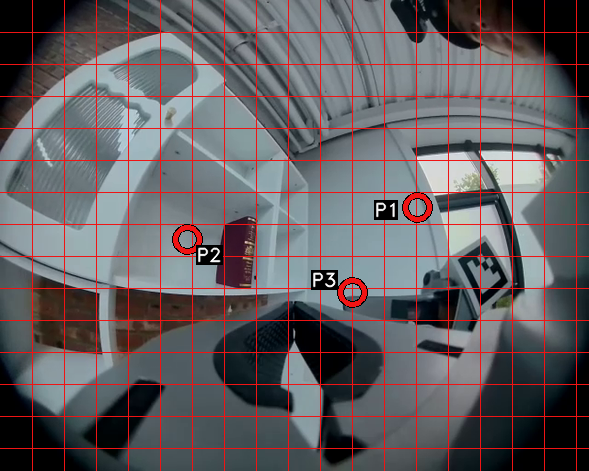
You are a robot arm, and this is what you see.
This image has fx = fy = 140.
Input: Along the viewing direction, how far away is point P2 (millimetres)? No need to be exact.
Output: 425 mm
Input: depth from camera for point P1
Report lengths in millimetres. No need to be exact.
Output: 771 mm
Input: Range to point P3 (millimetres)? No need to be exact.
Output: 823 mm
